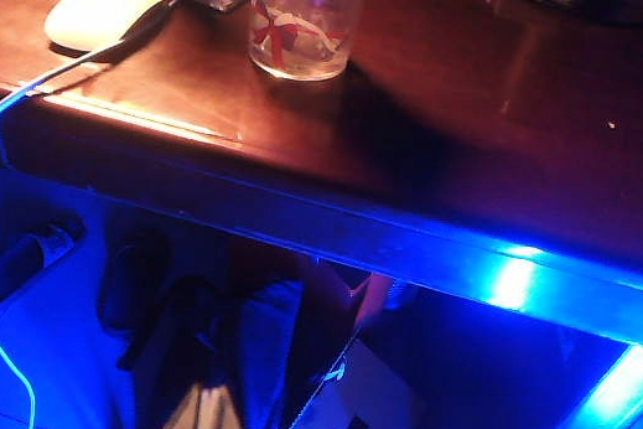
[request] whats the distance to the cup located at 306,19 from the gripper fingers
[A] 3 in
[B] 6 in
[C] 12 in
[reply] C
